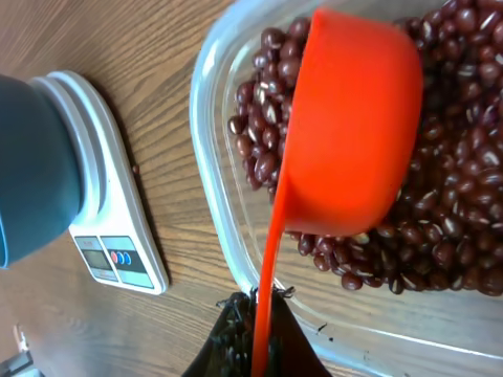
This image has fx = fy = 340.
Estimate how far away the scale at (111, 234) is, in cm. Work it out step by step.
Real size ≈ 21.4 cm
Opposite edges: (57, 71), (130, 289)
Size in pixels = √((130 - 57)² + (289 - 71)²) = 230 px
Distance = focal length · real size / size in pixels = 340 · 21.4 / 230 = 31.6 cm
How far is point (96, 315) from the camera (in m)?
0.479
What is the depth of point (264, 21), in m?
0.099
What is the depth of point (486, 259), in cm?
10.1
